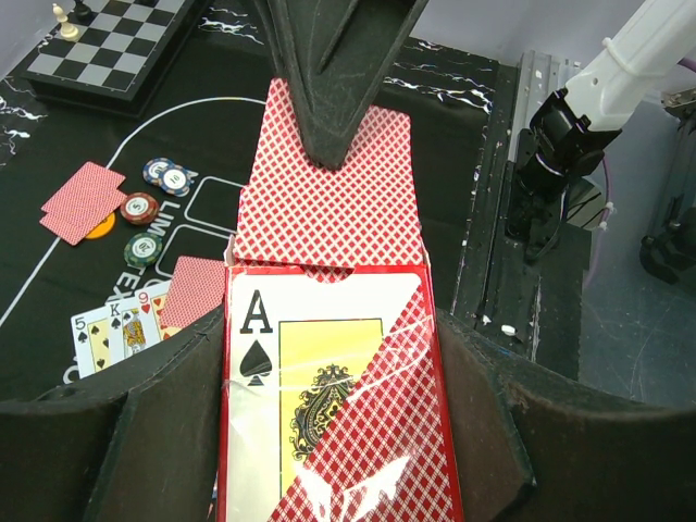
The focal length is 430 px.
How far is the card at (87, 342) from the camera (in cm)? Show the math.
Real size ~ 3.7 cm
Opposite edges: (74, 343), (109, 341)
Size in the image = sqrt((109 - 74)**2 + (343 - 341)**2) = 35 px
Depth = focal length * real size / size in the image = 430 * 3.7 / 35 = 45.5 cm
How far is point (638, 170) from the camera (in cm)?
63.9
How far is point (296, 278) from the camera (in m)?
0.136
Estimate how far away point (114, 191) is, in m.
0.539
